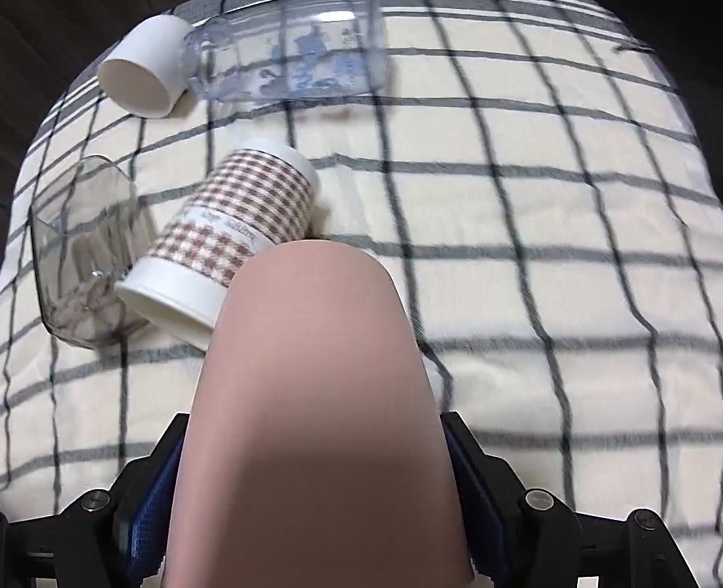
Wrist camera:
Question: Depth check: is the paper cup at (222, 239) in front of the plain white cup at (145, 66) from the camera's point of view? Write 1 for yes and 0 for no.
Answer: 1

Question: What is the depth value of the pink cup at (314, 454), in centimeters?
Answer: 7.3 centimeters

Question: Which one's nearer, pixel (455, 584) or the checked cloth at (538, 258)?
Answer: pixel (455, 584)

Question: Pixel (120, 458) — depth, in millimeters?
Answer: 178 millimeters

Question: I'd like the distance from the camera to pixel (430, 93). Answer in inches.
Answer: 9.3 inches

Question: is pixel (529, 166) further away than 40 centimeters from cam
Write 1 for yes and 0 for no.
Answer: 0

